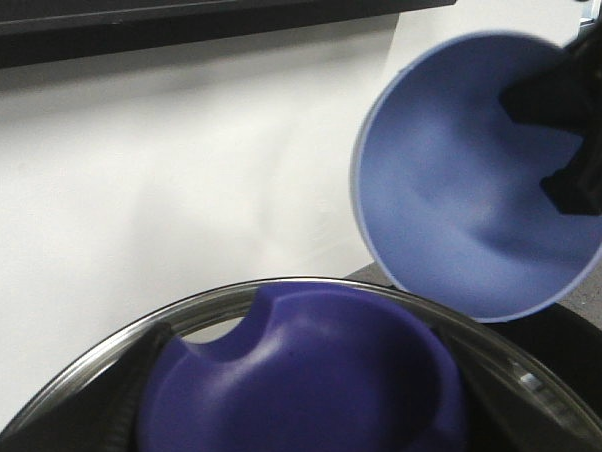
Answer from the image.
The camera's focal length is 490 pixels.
<question>Checking: how far is the blue bowl @ [460, 224] from my camera right now? Measure in cm. Digits only.</question>
<answer>32.0</answer>
<question>Tell me the sideways offset of the blue bowl @ [460, 224] relative to the end effector. Measure in cm. Digits only. Count right as positive.</question>
<answer>+10.7</answer>
